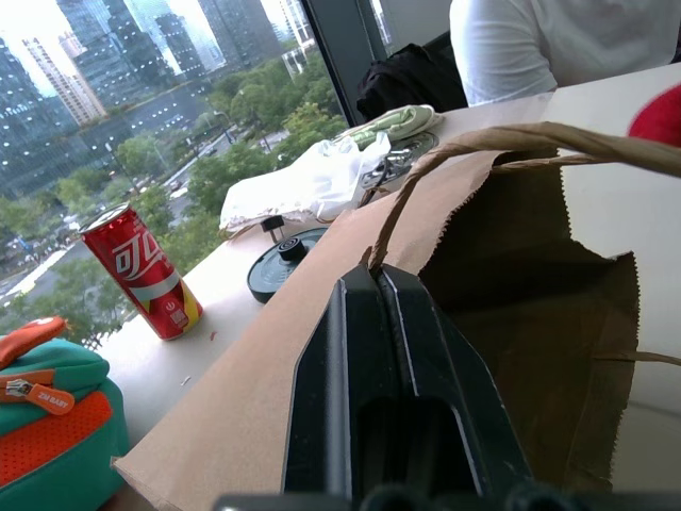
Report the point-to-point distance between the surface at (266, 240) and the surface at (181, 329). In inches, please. 7.1 inches
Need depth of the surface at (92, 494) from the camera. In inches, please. 10.4 inches
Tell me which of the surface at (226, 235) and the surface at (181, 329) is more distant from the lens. the surface at (226, 235)
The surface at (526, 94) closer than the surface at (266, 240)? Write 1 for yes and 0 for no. 0
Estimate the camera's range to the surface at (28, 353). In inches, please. 11.5 inches
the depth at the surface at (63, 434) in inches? 10.3 inches
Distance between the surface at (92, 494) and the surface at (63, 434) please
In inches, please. 1.7 inches
